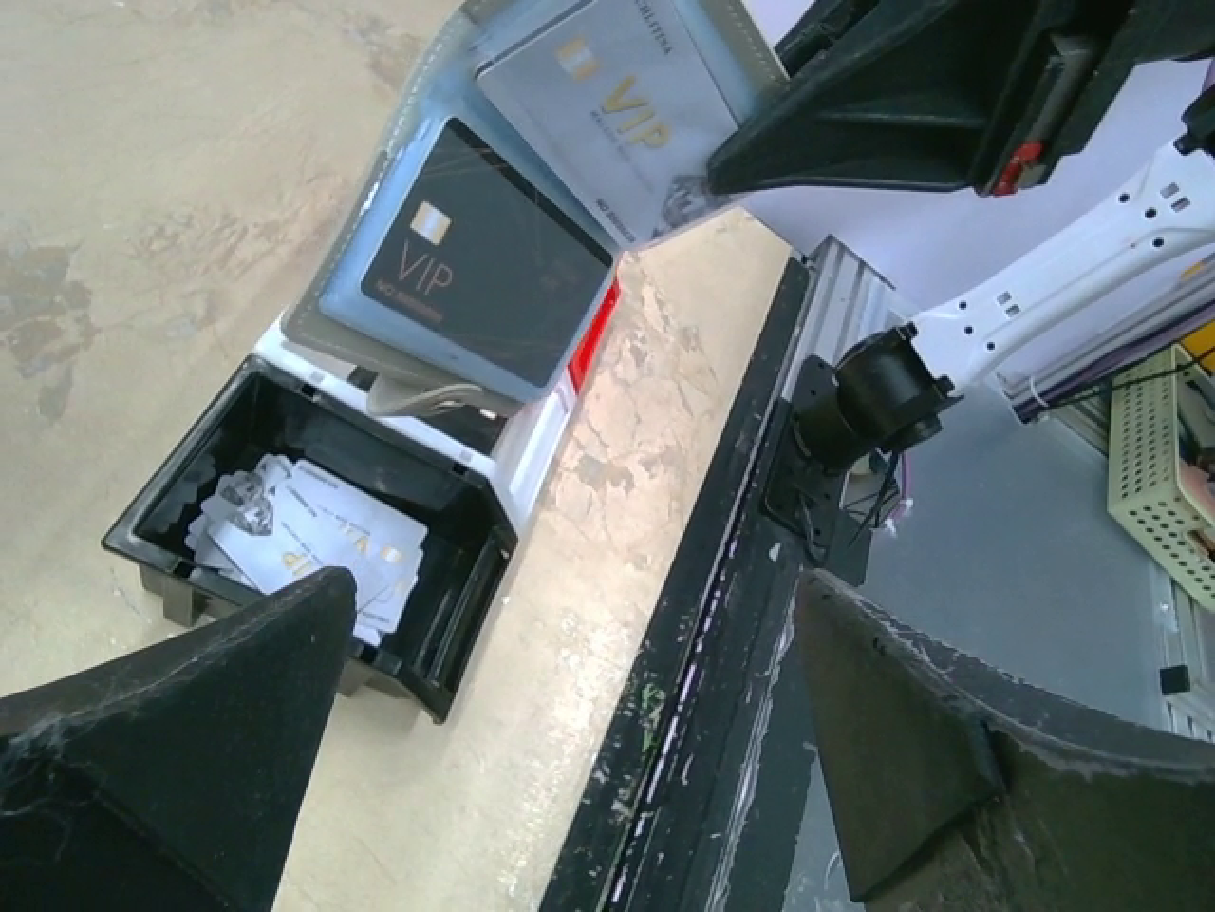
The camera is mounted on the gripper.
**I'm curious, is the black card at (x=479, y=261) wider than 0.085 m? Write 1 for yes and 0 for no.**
0

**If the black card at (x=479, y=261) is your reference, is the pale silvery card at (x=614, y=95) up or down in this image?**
Up.

